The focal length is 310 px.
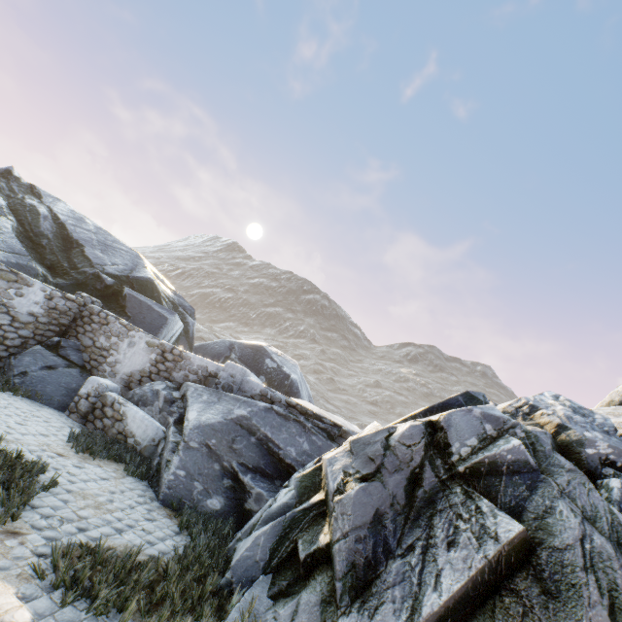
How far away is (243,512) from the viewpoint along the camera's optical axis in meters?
6.71

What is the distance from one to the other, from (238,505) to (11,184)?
19.1m

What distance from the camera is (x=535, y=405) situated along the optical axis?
5582mm

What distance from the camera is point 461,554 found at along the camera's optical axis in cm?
340

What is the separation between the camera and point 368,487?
440 centimetres

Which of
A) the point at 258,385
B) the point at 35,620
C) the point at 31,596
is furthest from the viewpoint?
the point at 258,385

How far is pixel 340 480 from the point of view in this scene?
475 cm

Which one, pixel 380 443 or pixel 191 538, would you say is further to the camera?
pixel 191 538

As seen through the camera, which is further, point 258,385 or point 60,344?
point 60,344

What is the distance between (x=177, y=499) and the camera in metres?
6.49

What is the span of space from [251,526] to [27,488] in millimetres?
3571

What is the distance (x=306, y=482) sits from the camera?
18.9ft

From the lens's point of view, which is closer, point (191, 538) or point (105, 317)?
point (191, 538)

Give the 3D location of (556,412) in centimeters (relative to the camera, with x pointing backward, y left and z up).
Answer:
(-525, -414, -171)

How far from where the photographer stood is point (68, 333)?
1065 centimetres

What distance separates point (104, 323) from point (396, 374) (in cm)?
7534

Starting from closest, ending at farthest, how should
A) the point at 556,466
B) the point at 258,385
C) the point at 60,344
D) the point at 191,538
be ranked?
the point at 556,466, the point at 191,538, the point at 258,385, the point at 60,344

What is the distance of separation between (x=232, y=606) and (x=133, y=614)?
1210 millimetres

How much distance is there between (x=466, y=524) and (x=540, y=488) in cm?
123

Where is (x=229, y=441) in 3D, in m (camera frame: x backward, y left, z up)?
(-7.39, 1.93, -3.11)

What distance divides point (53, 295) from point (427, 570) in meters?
12.0

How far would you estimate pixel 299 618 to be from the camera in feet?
12.2

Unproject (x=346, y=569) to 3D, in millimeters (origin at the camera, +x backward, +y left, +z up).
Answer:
(-3803, -434, -3155)
